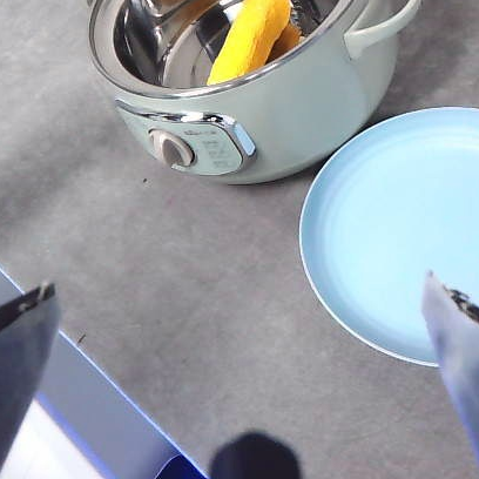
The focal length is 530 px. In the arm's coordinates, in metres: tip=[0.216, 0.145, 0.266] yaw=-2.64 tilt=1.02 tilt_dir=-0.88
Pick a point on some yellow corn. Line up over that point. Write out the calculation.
Yellow corn: at (255, 27)
Spot straight below the gripper: (361, 464)
Error right in the picture ≈ -0.039 m
Error up in the picture ≈ 0.320 m
Picture right, in the arm's axes = (cos(yaw), sin(yaw)) = (cos(-2.64), sin(-2.64)) = (-0.877, -0.481)
Picture up, in the arm's axes = (-sin(yaw), cos(yaw)) = (0.481, -0.877)
Move = error right × picture right + error up × picture up = -0.039 × (-0.877, -0.481) + 0.320 × (0.481, -0.877) = (0.188, -0.262) m
Goal = tip + move = (0.216, 0.145) + (0.188, -0.262) = (0.404, -0.117) m
Length of the move = √(0.188² + (-0.262)²) = 0.322 m
Lined up before the move (within 0.02 m)? 0.322 ≥ 0.02, so no
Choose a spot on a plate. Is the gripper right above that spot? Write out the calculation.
Plate: at (454, 225)
Spot straight below the gripper: (361, 464)
Error right in the picture ≈ 0.086 m
Error up in the picture ≈ 0.149 m
Picture right, in the arm's axes = (cos(yaw), sin(yaw)) = (cos(-2.64), sin(-2.64)) = (-0.877, -0.481)
Picture up, in the arm's axes = (-sin(yaw), cos(yaw)) = (0.481, -0.877)
Move = error right × picture right + error up × picture up = 0.086 × (-0.877, -0.481) + 0.149 × (0.481, -0.877) = (-0.004, -0.172) m
Goal = tip + move = (0.216, 0.145) + (-0.004, -0.172) = (0.212, -0.027) m
Length of the move = √((-0.004)² + (-0.172)²) = 0.172 m
Lined up (within 0.02 m)? 0.172 ≥ 0.02, so no
